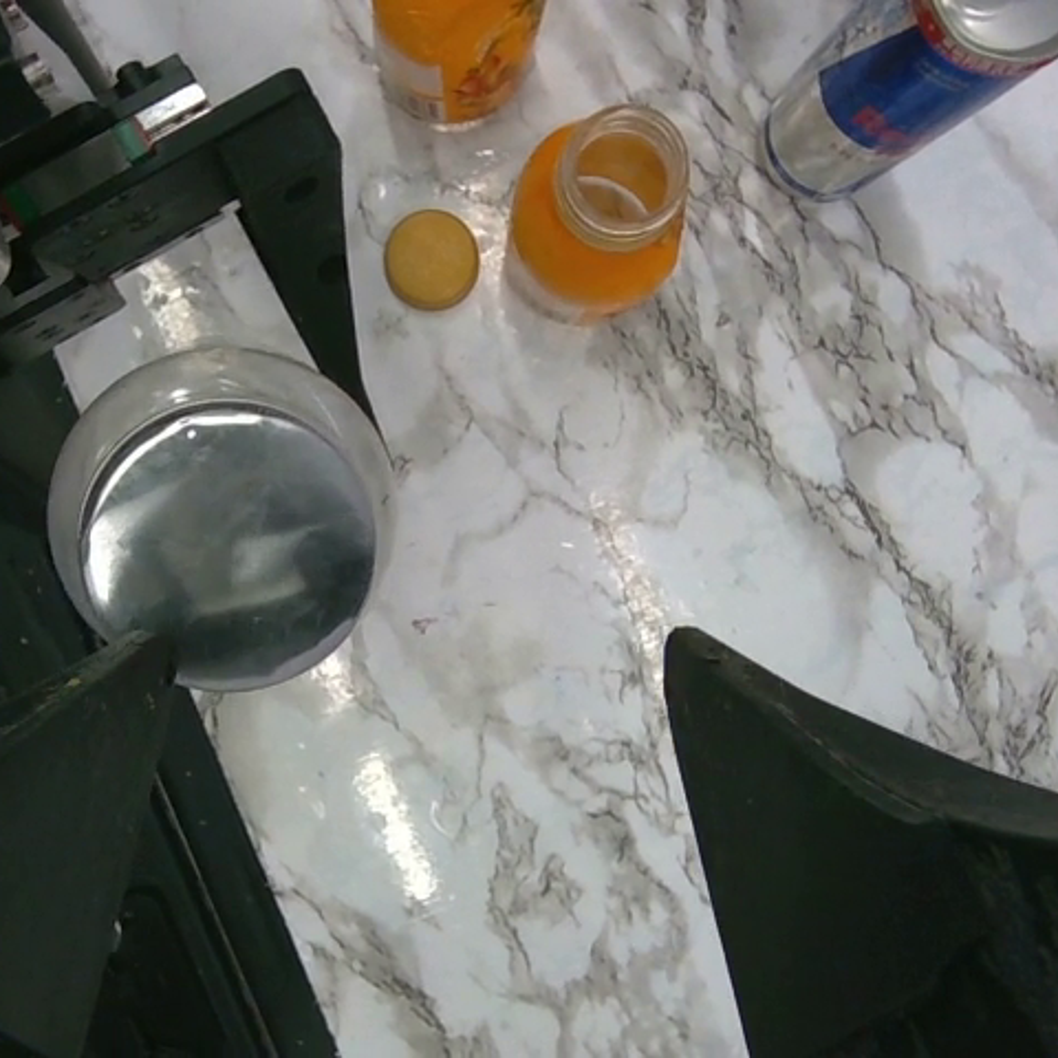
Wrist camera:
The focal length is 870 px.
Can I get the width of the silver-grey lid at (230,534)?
5.1 centimetres
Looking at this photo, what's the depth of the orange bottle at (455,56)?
30.2 centimetres
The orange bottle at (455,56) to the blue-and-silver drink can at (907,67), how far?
14.5 centimetres
